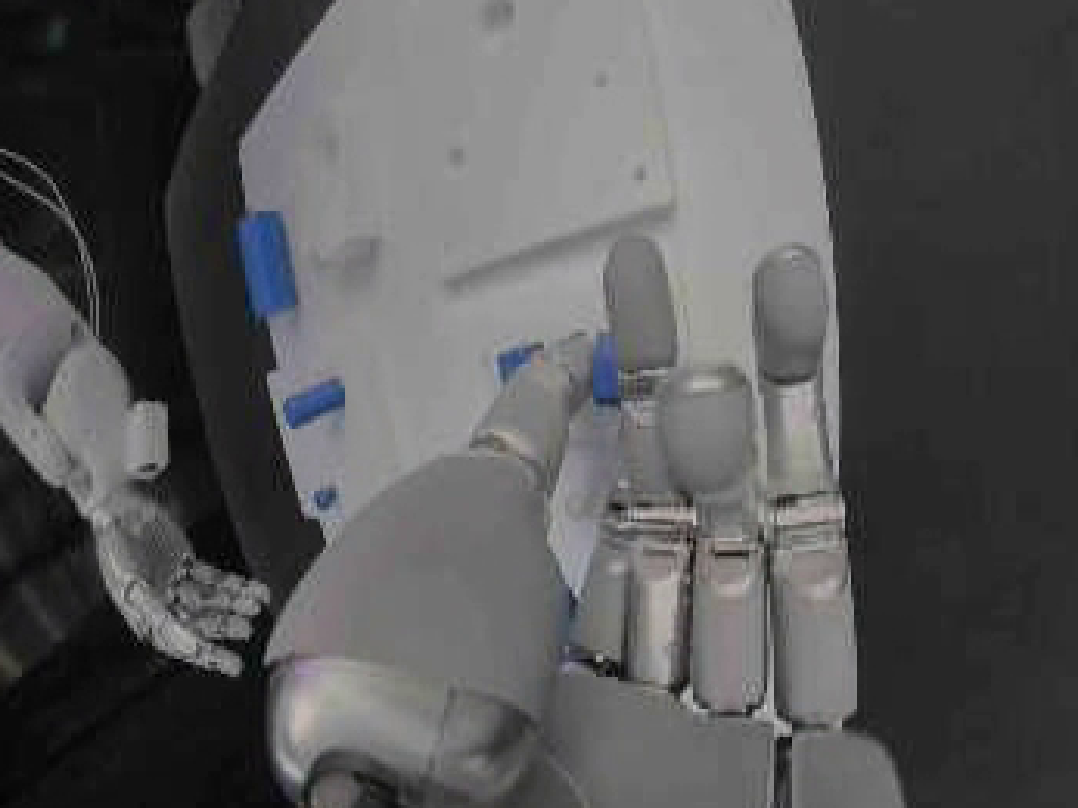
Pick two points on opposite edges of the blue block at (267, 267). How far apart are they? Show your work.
Actual span ≈ 6.1 cm
Endpoints: (258, 211), (275, 313)
Apparent span = √((275 - 258)² + (313 - 211)²) = 103 px
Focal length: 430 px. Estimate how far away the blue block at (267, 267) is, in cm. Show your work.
Distance = focal length × actual span / apparent span = 430 × 6.1 / 103 = 25.5 cm
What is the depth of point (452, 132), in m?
0.17
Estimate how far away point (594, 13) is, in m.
0.13
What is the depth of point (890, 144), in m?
0.10
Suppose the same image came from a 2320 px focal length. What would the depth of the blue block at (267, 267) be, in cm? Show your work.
Distance = focal length × actual span / apparent span = 2320 × 6.1 / 103 = 137.4 cm
